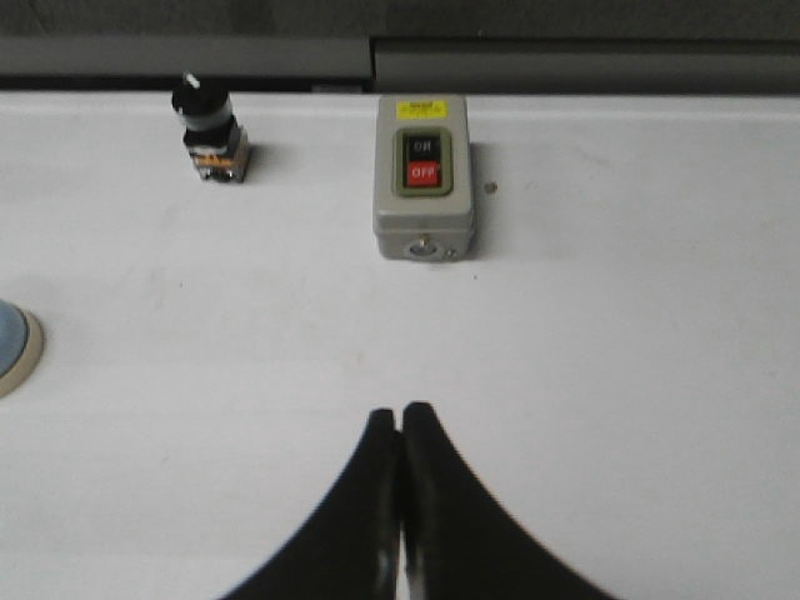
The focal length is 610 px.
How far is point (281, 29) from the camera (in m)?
0.423
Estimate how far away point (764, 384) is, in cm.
34.4
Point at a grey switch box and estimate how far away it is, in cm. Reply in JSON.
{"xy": [423, 206], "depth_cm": 35.1}
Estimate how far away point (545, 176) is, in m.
0.425
